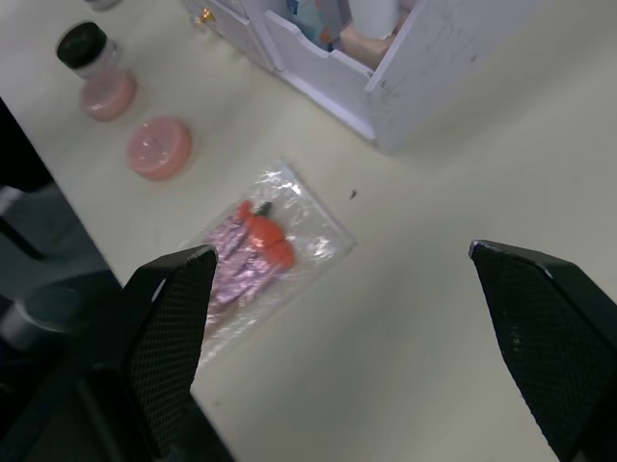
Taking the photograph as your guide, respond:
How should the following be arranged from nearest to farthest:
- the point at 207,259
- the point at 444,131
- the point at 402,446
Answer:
the point at 207,259 → the point at 402,446 → the point at 444,131

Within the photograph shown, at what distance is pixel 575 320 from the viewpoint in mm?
63

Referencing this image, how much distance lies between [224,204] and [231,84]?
0.118 m

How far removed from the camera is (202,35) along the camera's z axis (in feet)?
1.211

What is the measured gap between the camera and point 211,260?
0.099 metres

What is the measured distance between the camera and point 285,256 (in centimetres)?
25.4

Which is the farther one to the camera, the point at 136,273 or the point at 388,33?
the point at 388,33

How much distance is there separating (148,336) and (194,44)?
0.375 metres

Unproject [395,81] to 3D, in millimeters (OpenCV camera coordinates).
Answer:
(47, -79, 205)

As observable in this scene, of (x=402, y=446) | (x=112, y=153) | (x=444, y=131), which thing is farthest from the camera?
(x=112, y=153)

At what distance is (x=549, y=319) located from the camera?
0.070 m

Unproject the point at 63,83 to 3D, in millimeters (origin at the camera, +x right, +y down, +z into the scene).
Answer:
(-275, -161, 418)

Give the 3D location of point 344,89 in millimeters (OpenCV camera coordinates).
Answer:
(23, -88, 240)

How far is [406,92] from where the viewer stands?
220 millimetres

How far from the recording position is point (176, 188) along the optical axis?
0.310 meters

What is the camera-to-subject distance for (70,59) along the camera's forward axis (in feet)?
1.225

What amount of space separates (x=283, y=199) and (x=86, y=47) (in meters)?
0.276

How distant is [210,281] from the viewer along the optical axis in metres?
0.098

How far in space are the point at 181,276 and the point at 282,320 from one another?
0.560 feet

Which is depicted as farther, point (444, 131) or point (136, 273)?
point (444, 131)

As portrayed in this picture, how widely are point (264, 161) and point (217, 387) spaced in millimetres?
163

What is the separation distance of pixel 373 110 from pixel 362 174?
0.178 feet

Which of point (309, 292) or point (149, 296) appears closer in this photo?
point (149, 296)
